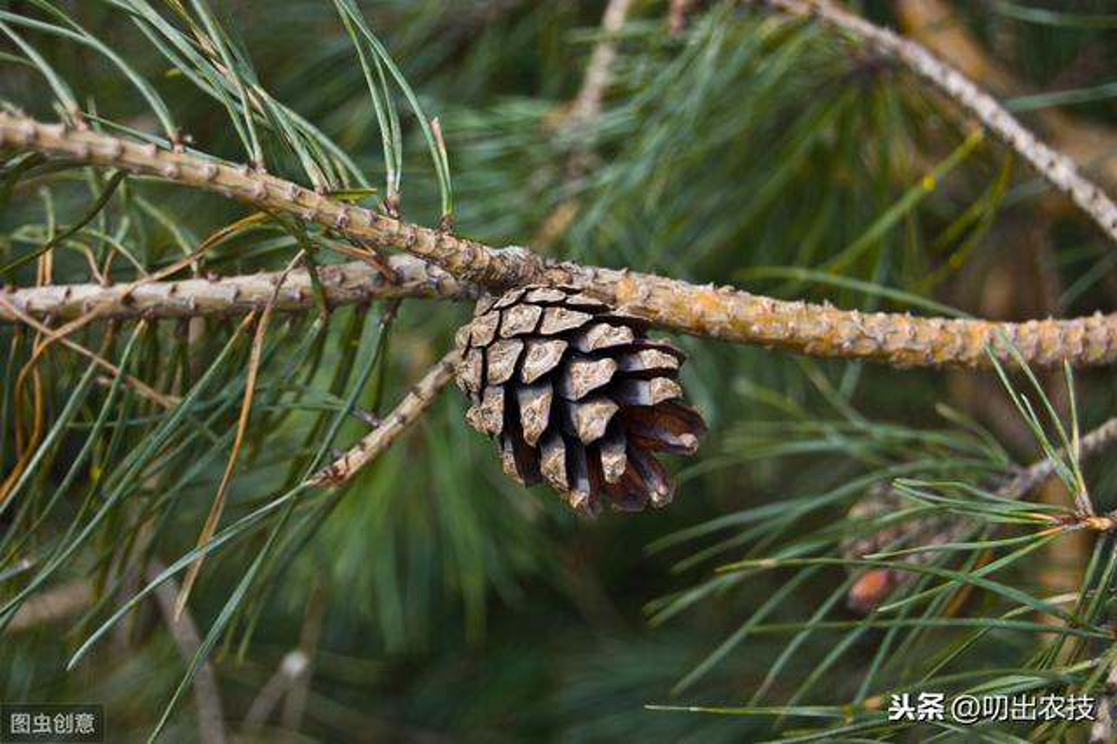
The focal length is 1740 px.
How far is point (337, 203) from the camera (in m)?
0.29
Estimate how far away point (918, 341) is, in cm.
32.0
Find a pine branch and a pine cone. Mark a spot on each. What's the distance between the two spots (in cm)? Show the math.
Pine branch: at (390, 425), depth ≈ 31.2 cm
Pine cone: at (576, 397), depth ≈ 28.9 cm
Difference in the image plane ≈ 3.4 cm
Depth difference = 31.2 - 28.9 = 2.3 cm
Straight-line distance = √(difference in the image plane² + depth difference²) = √(3.4² + 2.3²) = 4.1 cm
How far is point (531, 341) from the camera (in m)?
0.29
